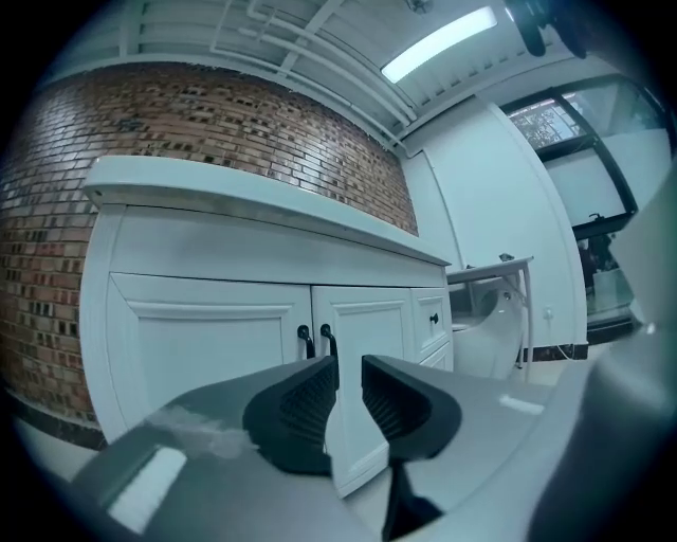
How much more distant than the spot at (254, 252) is the spot at (462, 180)? Roughly is fine.
Answer:
1109 millimetres.
If I drew a straight line from the spot at (391, 346) to the spot at (421, 410), how long would it be? Roughly is fine.
Answer:
294 millimetres.
Need depth of the spot at (421, 410) from the camera. Roughly is fine.
Answer:
48 millimetres.
What's nearer the camera in this picture, the spot at (342, 299) or the spot at (223, 161)?
Answer:
The spot at (342, 299).
What's the depth of the spot at (215, 241) in this frame? Roughly is fine.
Answer:
161 millimetres.
how far away is the spot at (391, 346) from the camera in this shot
Roughly is fine.
Answer:
313 millimetres.
Find the real distance, not the image one, between the spot at (254, 252) and the spot at (215, 241). Roughly is fine.
Answer:
50 millimetres.
Judging from the image, how far is the spot at (462, 180) from the spot at (223, 161)? Roughly is fine.
Answer:
2016 millimetres.
